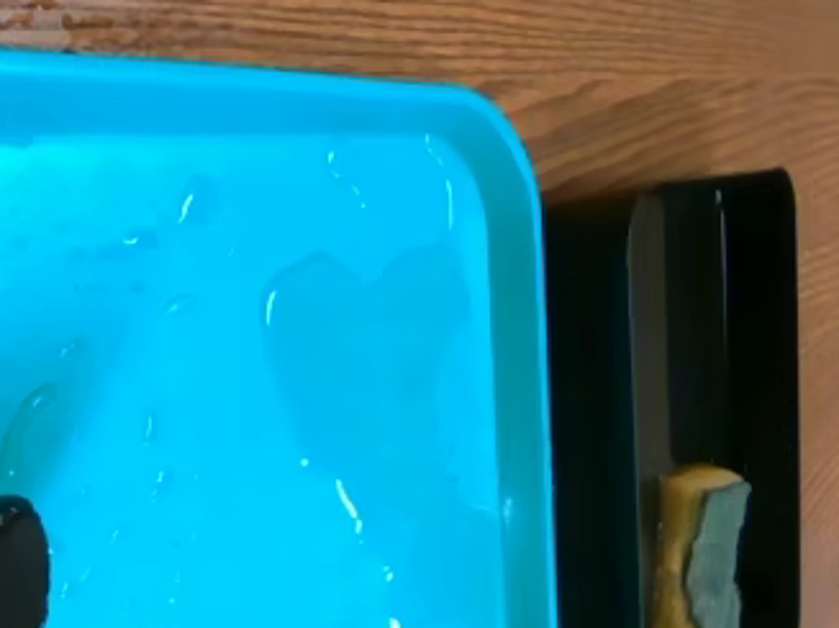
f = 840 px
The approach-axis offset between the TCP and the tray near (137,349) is 98 mm.
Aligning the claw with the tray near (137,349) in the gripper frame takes 74 mm left and 38 mm down.
